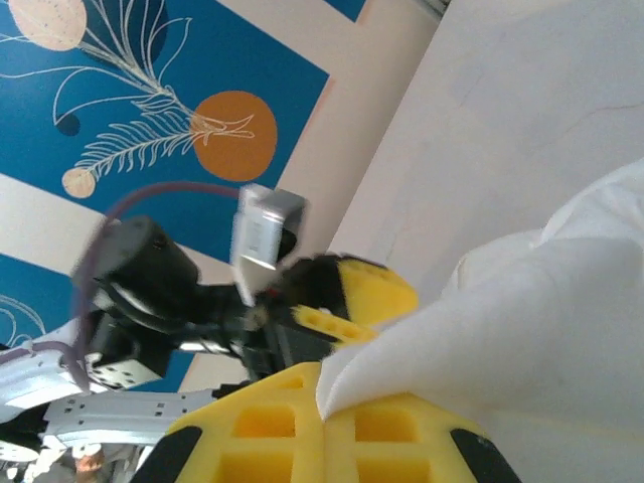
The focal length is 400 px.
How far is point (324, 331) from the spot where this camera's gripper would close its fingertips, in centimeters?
12.8

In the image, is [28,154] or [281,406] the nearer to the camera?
[281,406]

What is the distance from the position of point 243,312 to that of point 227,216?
1.625ft

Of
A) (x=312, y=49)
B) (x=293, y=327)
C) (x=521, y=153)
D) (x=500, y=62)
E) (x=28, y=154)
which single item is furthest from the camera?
(x=312, y=49)

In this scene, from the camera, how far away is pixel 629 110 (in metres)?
0.339

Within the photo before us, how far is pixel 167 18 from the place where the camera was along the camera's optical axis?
643 mm

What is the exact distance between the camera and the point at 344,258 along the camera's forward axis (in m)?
0.312

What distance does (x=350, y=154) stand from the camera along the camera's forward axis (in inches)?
31.14

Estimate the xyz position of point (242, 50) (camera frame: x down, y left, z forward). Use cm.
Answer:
(-33.4, 13.7, 68.9)

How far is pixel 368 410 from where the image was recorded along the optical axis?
7.2 centimetres

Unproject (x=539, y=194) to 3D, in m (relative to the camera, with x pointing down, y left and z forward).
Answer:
(-0.046, -0.215, 0.384)

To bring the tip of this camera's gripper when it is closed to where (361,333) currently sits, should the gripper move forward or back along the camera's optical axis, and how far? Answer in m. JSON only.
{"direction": "forward", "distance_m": 0.133}

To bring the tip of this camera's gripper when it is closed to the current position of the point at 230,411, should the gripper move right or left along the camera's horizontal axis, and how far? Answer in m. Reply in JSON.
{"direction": "left", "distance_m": 0.017}

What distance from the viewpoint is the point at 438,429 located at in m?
0.063

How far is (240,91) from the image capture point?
2.303ft

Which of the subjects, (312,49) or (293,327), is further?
(312,49)

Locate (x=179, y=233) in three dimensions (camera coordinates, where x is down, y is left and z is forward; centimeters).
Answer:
(-1.4, 25.5, 71.6)

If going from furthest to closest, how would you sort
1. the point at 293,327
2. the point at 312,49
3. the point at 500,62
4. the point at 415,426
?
the point at 312,49 > the point at 500,62 > the point at 293,327 > the point at 415,426

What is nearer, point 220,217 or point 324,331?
point 324,331

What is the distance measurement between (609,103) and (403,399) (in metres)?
0.409

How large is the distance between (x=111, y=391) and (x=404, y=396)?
491 millimetres

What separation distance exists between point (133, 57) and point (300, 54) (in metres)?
0.285

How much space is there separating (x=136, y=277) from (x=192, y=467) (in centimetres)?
22.2

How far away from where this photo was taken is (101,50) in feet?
2.042

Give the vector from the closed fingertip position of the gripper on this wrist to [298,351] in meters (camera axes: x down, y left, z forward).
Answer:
(0.028, 0.014, 0.128)

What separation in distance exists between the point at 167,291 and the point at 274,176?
508mm

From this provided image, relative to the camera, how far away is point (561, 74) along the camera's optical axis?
42.1 centimetres
